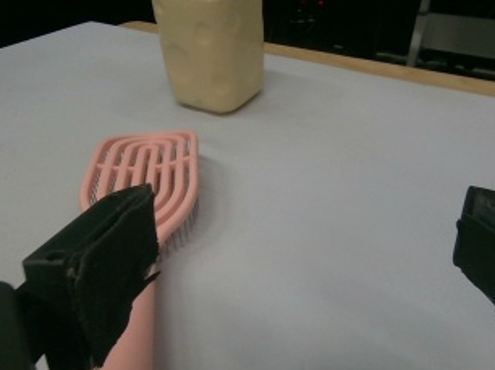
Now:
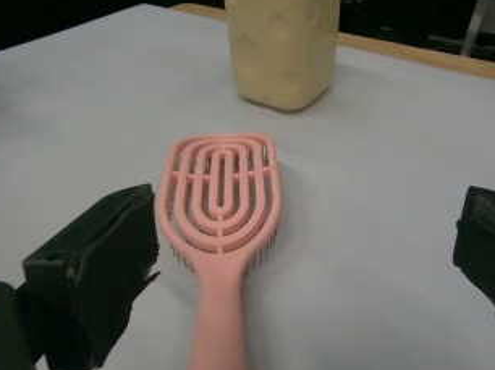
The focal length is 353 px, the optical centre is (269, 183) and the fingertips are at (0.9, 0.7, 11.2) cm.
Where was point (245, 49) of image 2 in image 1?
[175, 56]
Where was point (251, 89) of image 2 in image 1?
[185, 94]
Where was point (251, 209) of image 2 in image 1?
[169, 193]
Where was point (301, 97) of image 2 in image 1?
[232, 99]
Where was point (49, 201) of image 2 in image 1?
out of view
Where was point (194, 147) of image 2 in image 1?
[122, 144]
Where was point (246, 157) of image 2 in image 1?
[170, 150]
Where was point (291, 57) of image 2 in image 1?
[218, 61]
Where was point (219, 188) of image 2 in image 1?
[141, 177]
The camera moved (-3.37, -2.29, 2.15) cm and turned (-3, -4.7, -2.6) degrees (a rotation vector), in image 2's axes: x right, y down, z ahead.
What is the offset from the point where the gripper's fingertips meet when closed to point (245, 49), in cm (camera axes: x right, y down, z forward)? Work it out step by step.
In image 1: (175, 56)
Lens distortion: small
Without the rotation = (175, 56) rotated by (3, 4.7, 2.6) degrees = (210, 34)
Shift in x = 210 − 245 = -35 px
Pixels from centre = 210 − 269 = -59 px
Depth = (focal length × move right − pixels from centre × move ahead) / shift = (353 × (-3.37) − (-59) × 2.15) / (-35) = (-1189.61 − (-126.85)) / (-35) = -1062.76 / (-35) = 30.4 cm
Right of the camera = (x − centre x) × depth / focal length = (245 − 269) × 30.4 / 353 = -2.1 cm
Down from the camera = (y − centre y) × depth / focal length = (49 − 183) × 30.4 / 353 = -11.5 cm
From the fingertips = (right, down, depth) − fingertips = (-2.1, -11.5, 30.4) − (0.9, 0.7, 11.2) = (-3.0, -12.2, 19.2) cm
Would closing now pinch that exact spot? no
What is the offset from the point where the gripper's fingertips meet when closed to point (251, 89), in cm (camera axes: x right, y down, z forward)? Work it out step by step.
In image 1: (185, 94)
Lens distortion: small
Without the rotation = (185, 94) rotated by (3, 4.7, 2.6) degrees = (219, 73)
Shift in x = 219 − 251 = -32 px
Pixels from centre = 219 − 269 = -50 px
Depth = (focal length × move right − pixels from centre × move ahead) / shift = (353 × (-3.37) − (-50) × 2.15) / (-32) = (-1189.61 − (-107.5)) / (-32) = -1082.11 / (-32) = 33.8 cm
Right of the camera = (x − centre x) × depth / focal length = (251 − 269) × 33.8 / 353 = -1.7 cm
Down from the camera = (y − centre y) × depth / focal length = (89 − 183) × 33.8 / 353 = -9.0 cm
From the fingertips = (right, down, depth) − fingertips = (-1.7, -9.0, 33.8) − (0.9, 0.7, 11.2) = (-2.6, -9.7, 22.6) cm
Would closing now pinch that exact spot? no
